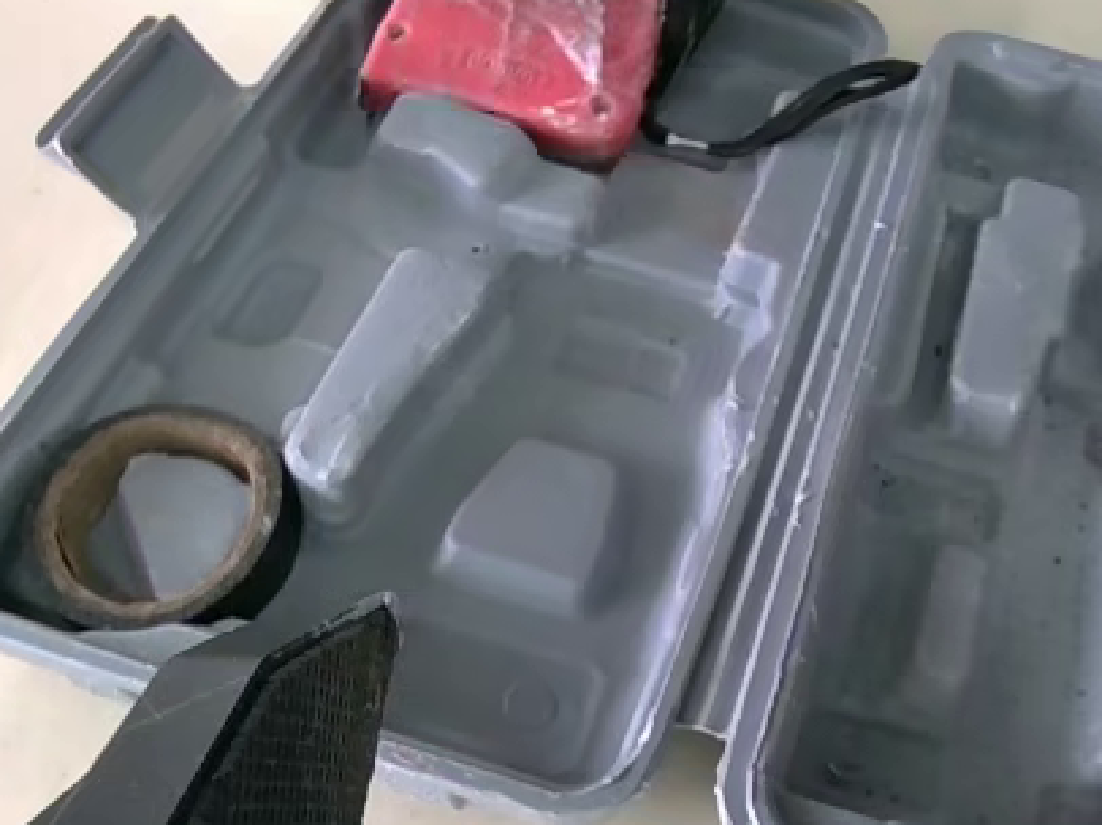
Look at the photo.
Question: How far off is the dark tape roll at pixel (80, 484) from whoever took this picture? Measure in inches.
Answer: 7.0

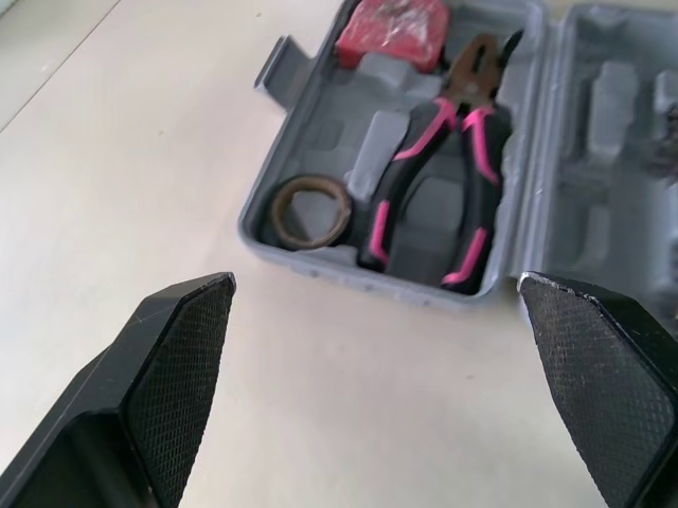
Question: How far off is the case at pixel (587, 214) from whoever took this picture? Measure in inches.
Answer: 7.6

